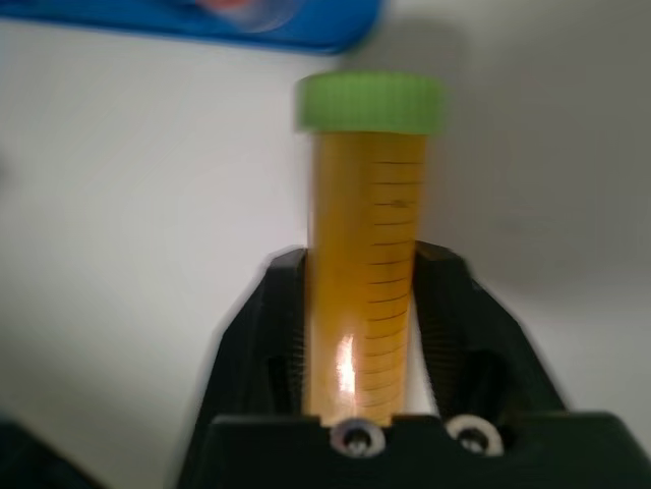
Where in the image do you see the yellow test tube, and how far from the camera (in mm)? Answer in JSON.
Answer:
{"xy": [368, 256], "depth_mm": 91}

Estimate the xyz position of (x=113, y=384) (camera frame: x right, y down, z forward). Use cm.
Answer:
(-8.8, 6.0, 17.0)

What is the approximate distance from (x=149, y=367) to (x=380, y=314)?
111 mm

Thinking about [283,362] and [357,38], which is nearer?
[283,362]

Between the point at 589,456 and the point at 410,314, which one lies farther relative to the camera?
the point at 410,314

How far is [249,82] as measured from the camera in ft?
0.390

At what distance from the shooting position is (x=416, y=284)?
0.325 ft

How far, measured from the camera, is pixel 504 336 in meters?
0.072

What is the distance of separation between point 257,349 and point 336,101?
2.01 inches

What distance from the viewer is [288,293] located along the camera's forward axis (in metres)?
0.083

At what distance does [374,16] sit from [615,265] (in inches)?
3.41

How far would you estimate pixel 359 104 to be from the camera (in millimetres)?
81

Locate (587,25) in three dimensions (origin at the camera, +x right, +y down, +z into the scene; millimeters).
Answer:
(60, -49, 89)

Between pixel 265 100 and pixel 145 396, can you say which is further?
pixel 145 396

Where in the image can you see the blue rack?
(204, 18)

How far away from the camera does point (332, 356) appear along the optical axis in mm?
101

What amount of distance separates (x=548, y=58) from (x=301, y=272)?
0.249 feet

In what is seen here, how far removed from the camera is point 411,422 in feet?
0.189

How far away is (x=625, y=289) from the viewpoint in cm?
10.1
